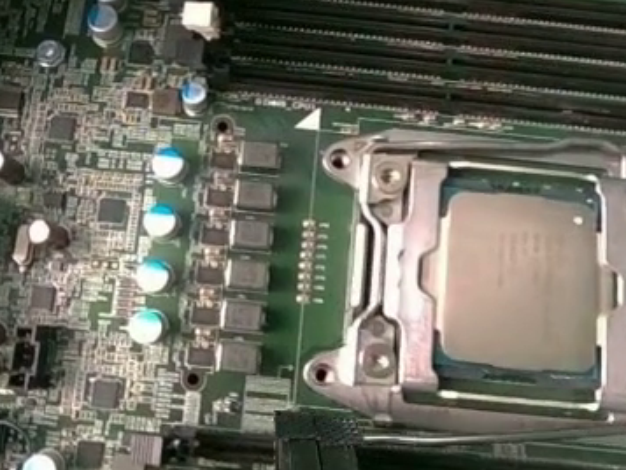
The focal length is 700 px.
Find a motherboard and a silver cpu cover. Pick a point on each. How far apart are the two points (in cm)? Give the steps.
Motherboard: pixel (158, 288), depth ≈ 17.0 cm
Silver cpu cover: pixel (512, 314), depth ≈ 17.2 cm
Difference across the image ≈ 8.8 cm
Depth difference = 17.2 - 17.0 = 0.2 cm
Straight-line distance = sqrt(difference across the image^2 + depth difference^2) = sqrt(8.8^2 + 0.2^2) = 8.8 cm
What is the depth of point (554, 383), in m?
0.172
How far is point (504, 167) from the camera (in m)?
0.182
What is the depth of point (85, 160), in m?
0.185
